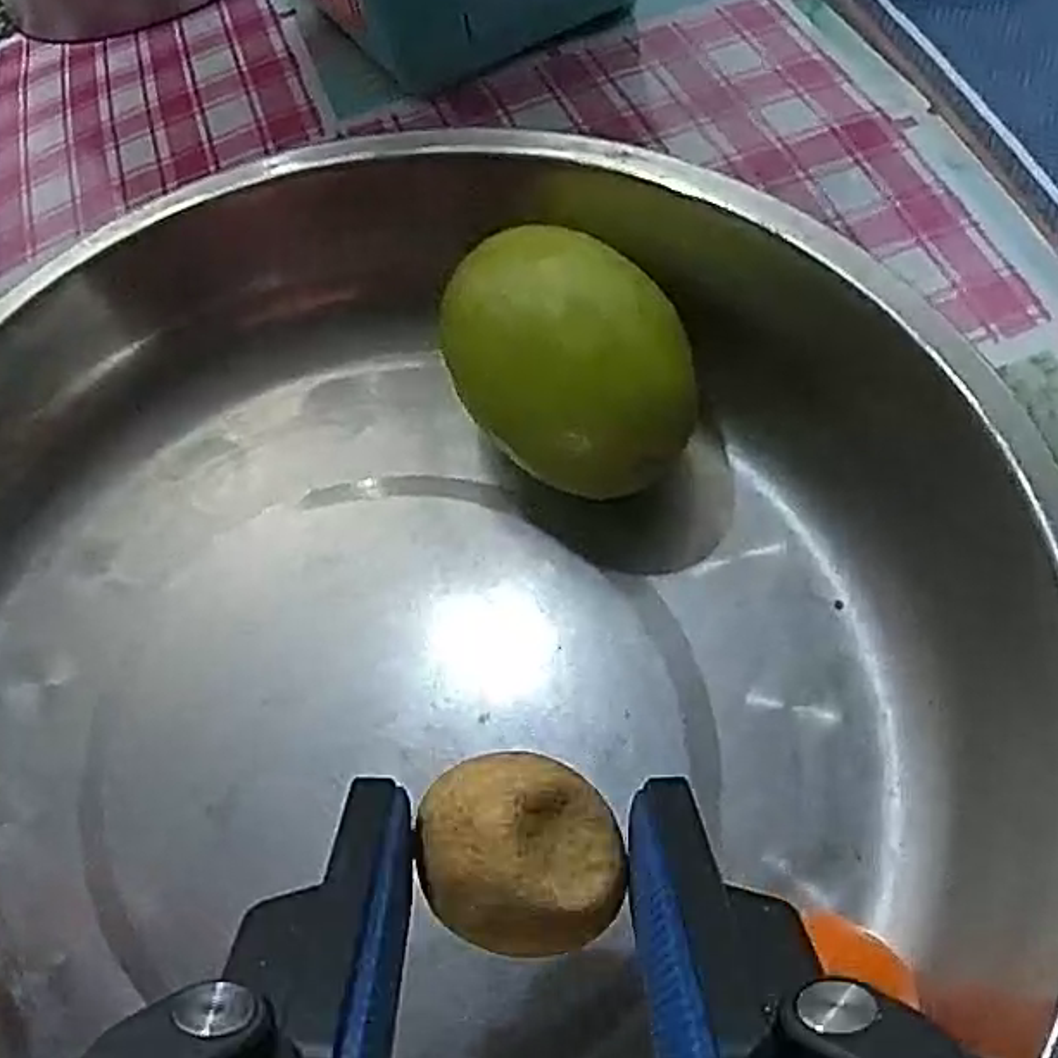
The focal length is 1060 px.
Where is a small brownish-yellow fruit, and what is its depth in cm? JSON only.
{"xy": [522, 855], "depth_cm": 11.4}
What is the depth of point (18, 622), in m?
0.196
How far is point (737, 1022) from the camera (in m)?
0.076
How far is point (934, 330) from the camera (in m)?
0.158
